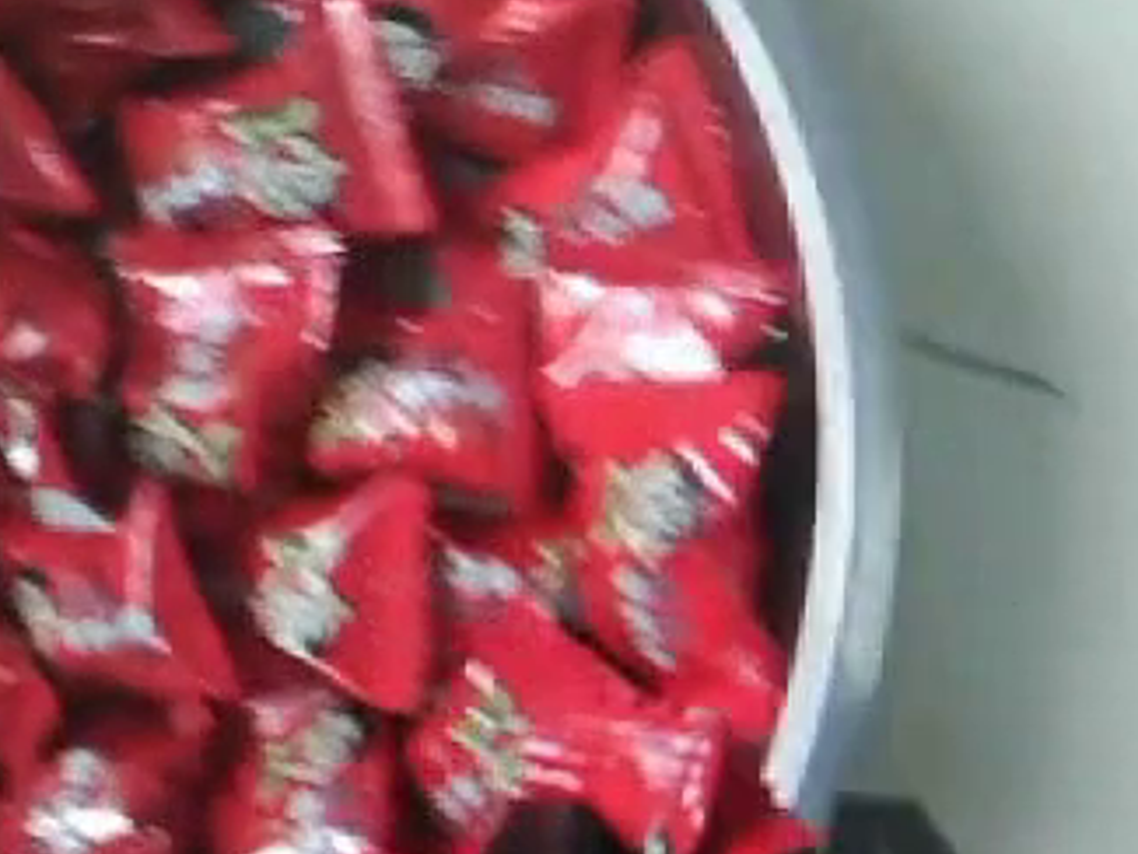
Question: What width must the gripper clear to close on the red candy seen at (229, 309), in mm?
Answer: 24 mm

